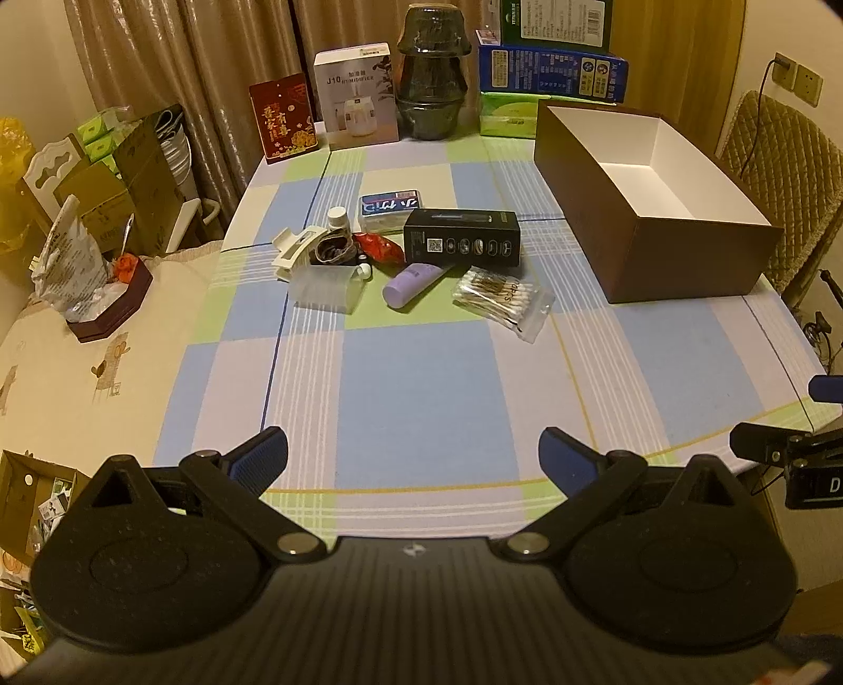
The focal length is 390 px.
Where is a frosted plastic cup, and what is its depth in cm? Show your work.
Position in the image: (329, 289)
Edges: (289, 287), (362, 290)
Size in pixels = √((362 − 289)² + (290 − 287)²) = 73 px
Real size ≈ 8.3 cm
Depth = focal length × real size ÷ size in pixels = 390 × 8.3 ÷ 73 = 44.3 cm
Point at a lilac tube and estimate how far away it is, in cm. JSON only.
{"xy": [417, 276], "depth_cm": 41.3}
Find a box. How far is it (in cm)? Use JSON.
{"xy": [663, 224], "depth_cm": 31.3}
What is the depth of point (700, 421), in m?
0.299
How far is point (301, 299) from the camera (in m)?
0.422
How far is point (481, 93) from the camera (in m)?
0.610
